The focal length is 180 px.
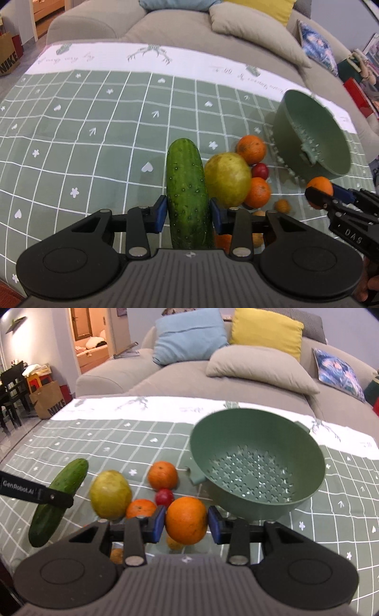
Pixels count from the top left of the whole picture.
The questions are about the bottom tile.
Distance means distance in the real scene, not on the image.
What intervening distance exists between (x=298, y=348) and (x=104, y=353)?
344.1 centimetres

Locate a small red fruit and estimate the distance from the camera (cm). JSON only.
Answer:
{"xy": [164, 497], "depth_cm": 24.1}

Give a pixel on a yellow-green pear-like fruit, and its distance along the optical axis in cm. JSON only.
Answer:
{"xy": [110, 494], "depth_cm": 20.7}

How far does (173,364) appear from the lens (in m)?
0.84

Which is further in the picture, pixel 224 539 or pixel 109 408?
pixel 109 408

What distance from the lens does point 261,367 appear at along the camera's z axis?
0.54 meters

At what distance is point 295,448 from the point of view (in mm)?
259

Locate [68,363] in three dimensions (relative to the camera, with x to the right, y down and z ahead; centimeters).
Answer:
(-146.5, -129.0, 153.5)

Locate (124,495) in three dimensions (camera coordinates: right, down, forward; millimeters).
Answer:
(-81, 35, 219)

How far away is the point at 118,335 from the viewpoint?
203.1 centimetres

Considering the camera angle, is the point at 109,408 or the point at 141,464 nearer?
the point at 141,464

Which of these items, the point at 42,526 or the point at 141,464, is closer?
the point at 42,526

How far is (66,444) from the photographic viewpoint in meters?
0.39

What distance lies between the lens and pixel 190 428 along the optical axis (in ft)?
1.28

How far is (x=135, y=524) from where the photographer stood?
8.7 cm

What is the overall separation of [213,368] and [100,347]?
11.362ft

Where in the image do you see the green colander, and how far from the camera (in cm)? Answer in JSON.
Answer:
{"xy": [256, 464], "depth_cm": 30.2}

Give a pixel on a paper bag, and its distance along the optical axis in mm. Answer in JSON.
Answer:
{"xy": [48, 403], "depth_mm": 1350}

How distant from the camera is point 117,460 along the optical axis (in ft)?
1.07

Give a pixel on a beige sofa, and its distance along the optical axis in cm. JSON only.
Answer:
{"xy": [213, 379], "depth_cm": 60.6}

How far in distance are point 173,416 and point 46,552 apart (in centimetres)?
42.2

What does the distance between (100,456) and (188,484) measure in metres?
0.20
